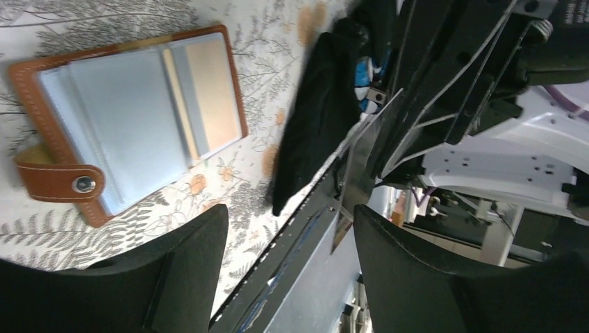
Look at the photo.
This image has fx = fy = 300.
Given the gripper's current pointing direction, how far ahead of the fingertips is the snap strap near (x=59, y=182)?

1.4 cm along the approach axis.

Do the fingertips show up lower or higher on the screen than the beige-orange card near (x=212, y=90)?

In the image, the fingertips appear lower than the beige-orange card near (x=212, y=90).

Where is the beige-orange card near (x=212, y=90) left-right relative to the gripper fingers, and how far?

For the beige-orange card near (x=212, y=90): 6.7 cm left.

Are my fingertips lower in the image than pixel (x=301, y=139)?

Yes.

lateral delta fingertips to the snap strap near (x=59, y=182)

Close to 12.3 cm left.

